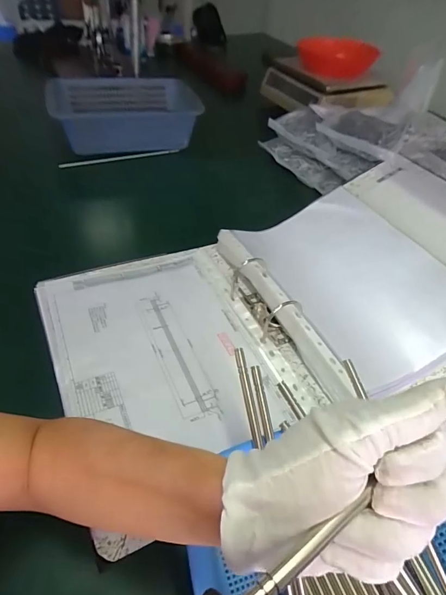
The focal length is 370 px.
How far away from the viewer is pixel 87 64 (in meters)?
0.986

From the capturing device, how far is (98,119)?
699 millimetres

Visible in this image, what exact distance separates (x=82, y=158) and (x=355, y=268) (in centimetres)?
54.5

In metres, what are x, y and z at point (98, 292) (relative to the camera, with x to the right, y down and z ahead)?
(-0.157, -0.006, 0.464)

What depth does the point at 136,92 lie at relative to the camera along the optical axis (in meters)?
0.772

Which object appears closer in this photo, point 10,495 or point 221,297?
point 10,495

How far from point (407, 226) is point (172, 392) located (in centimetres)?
42.7

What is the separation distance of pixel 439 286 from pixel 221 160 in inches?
19.81

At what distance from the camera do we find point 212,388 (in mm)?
395

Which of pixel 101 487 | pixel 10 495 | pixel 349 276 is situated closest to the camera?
pixel 101 487

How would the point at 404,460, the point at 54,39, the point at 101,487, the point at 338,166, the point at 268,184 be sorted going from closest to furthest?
the point at 404,460, the point at 101,487, the point at 338,166, the point at 268,184, the point at 54,39

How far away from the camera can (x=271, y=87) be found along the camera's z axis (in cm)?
93.6

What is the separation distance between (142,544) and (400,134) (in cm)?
67.2

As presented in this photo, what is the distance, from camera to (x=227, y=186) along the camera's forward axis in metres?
0.757

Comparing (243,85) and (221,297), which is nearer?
(221,297)

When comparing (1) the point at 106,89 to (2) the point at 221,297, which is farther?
(1) the point at 106,89

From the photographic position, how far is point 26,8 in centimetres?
198.6

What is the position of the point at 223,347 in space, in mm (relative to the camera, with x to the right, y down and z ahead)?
(0, 59, 436)

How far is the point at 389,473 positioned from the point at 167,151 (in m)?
0.724

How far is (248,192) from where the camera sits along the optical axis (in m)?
0.744

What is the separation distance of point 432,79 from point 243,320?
0.638m

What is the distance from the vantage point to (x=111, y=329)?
0.434m

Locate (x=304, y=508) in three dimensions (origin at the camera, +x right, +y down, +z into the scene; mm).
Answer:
(33, 86, 151)
